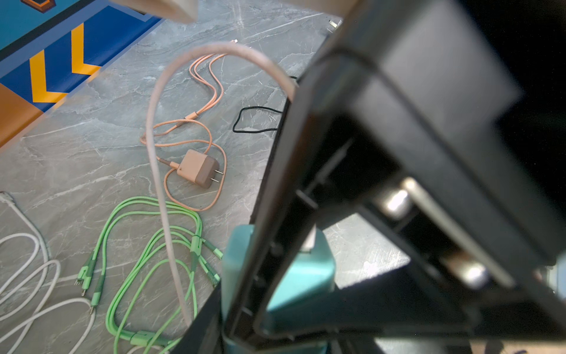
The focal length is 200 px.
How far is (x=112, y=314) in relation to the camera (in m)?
0.24

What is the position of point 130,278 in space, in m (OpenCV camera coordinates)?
(-0.188, 0.127, 0.254)

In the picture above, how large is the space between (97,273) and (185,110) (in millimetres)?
260

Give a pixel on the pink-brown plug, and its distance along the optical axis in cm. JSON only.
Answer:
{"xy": [197, 168], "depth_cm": 28.4}

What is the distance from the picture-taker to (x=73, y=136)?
1.117ft

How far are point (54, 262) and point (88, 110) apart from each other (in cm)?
24.9

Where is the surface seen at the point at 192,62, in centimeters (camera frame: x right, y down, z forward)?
(-17.1, -20.9, 40.1)

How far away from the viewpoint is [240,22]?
0.46 metres

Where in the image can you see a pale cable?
(150, 128)

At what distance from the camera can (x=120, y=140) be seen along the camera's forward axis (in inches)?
13.28

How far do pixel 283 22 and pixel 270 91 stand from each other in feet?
0.66

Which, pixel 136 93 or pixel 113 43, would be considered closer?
pixel 136 93

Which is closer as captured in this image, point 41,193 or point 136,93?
point 41,193

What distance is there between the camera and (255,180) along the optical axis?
30.8 cm

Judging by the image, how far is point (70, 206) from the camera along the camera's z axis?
293 mm

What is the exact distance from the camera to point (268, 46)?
427 mm

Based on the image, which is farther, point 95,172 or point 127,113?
point 127,113

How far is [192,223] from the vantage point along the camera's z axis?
0.28 m
